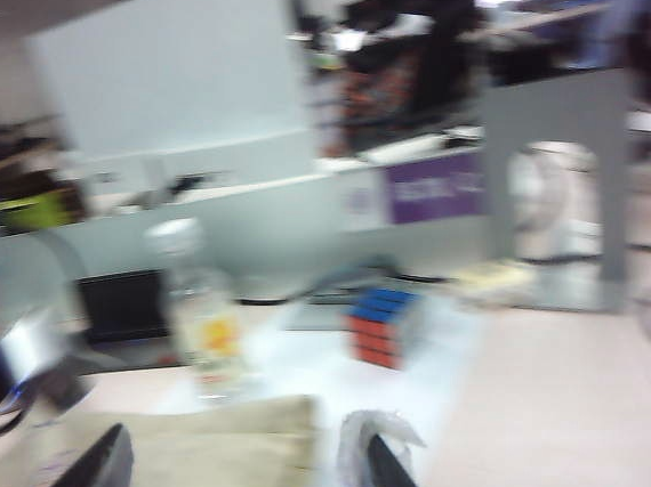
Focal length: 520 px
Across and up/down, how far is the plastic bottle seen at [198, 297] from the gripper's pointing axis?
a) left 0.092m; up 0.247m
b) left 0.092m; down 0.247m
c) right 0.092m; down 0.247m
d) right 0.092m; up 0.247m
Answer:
b
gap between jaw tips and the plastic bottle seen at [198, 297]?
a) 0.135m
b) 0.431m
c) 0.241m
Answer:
b
